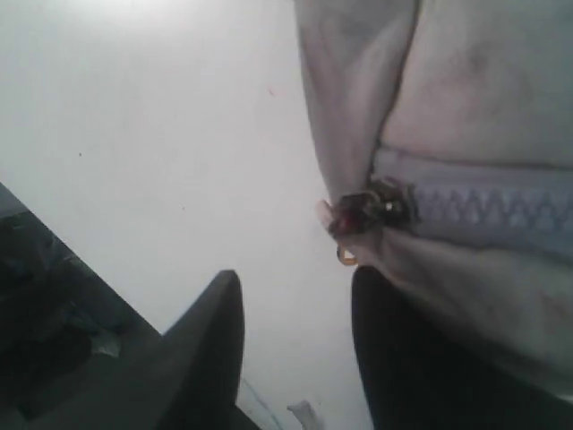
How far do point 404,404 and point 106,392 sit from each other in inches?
1.89

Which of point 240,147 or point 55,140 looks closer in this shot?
point 240,147

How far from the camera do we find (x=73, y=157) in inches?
17.31

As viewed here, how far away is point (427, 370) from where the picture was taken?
0.07 m

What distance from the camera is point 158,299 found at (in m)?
0.39

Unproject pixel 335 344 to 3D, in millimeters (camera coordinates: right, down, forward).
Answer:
(31, 91, 272)

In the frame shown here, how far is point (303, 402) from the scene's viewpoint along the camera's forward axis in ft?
0.98

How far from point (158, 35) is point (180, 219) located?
0.14m

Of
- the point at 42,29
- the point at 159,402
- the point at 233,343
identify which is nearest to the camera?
the point at 159,402

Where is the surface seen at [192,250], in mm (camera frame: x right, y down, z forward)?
(-73, 43, 346)

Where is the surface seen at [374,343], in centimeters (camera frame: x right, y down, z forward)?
(1.9, 3.2, 9.6)

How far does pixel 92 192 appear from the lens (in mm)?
428

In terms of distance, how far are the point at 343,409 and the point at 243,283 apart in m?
0.10

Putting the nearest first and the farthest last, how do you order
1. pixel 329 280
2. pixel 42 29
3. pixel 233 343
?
pixel 233 343 → pixel 329 280 → pixel 42 29

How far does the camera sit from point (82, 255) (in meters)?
0.47

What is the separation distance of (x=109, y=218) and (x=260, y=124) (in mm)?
214

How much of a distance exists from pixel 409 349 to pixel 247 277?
0.24 meters

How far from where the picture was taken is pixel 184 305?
1.200 feet

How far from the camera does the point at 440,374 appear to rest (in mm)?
69

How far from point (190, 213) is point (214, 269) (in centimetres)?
4.6

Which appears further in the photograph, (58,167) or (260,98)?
(58,167)

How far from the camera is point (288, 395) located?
30.6cm
